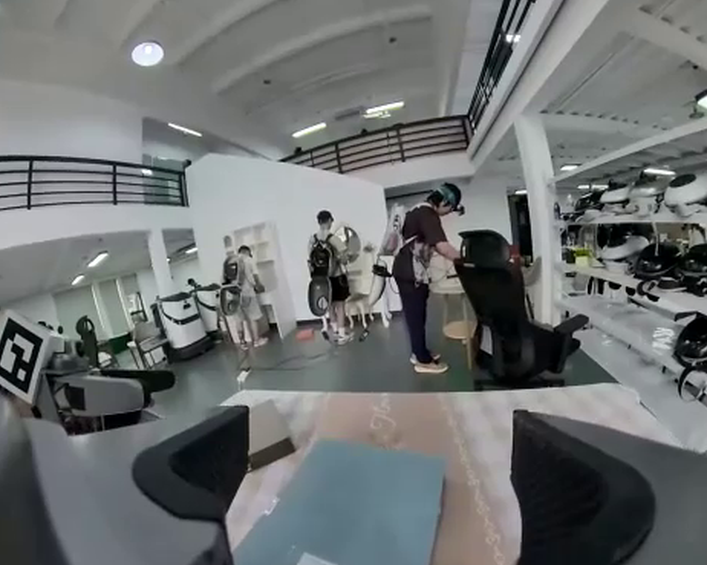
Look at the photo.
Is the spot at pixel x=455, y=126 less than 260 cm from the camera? No
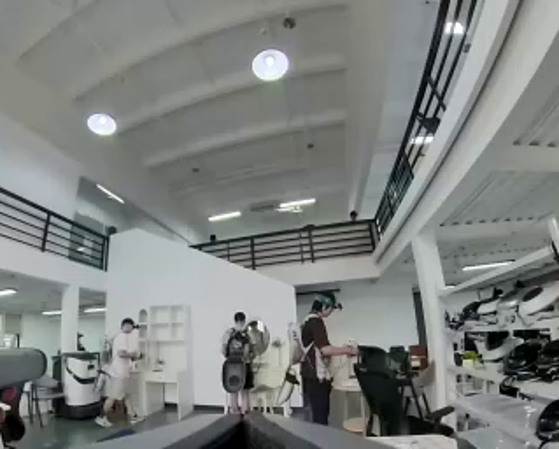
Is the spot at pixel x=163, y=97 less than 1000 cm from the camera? Yes
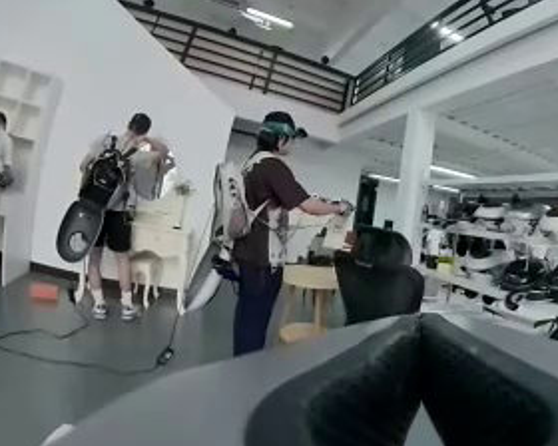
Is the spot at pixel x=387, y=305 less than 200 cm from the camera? Yes
